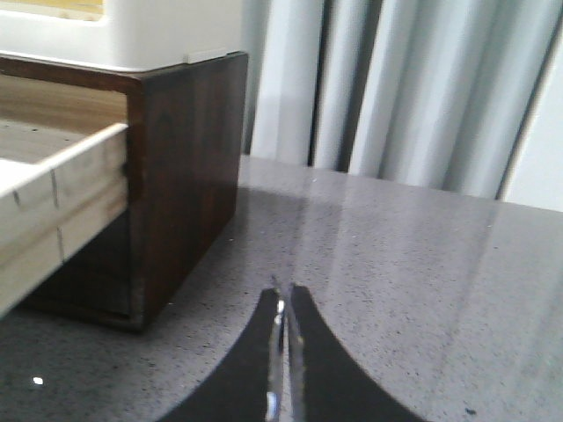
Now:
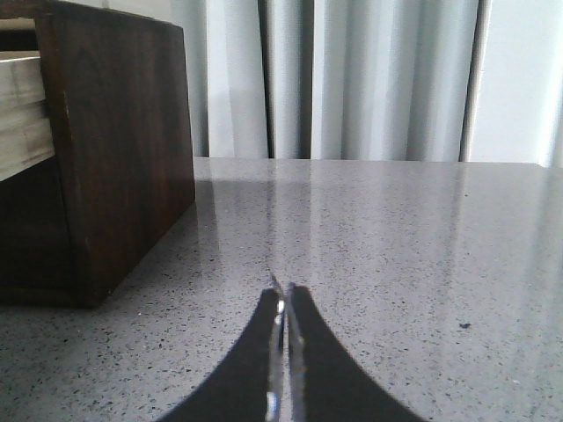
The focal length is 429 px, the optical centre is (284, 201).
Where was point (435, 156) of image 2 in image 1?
[473, 188]
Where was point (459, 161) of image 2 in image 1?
[496, 199]
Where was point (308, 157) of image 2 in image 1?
[346, 170]
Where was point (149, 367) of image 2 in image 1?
hidden
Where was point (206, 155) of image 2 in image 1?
[248, 153]
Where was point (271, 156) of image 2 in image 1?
[310, 164]
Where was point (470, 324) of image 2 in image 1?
[474, 414]
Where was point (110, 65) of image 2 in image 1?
[182, 118]
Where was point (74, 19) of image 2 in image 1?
[159, 89]
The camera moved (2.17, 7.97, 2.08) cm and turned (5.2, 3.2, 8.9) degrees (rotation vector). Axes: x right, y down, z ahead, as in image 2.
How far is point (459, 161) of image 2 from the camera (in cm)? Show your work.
Match in image 1: (496, 199)
Lens distortion: small
With the camera's turn undone = (496, 199) rotated by (-5.2, -3.2, -8.9) degrees = (467, 207)
Disparity in y = 207 - 161 = 46 px
Pixels from centre = 207 - 201 = 6 px
Depth = (focal length · move down - pixels from centre · move ahead) / disparity = (429 · 7.97 - 6 · 2.08) / 46 = (3419.13 - 12.48) / 46 = 3406.65 / 46 = 74.1 cm
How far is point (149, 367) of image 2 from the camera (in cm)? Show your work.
Match in image 1: hidden, so can't triangulate
Estimated depth ≈ 25.5 cm
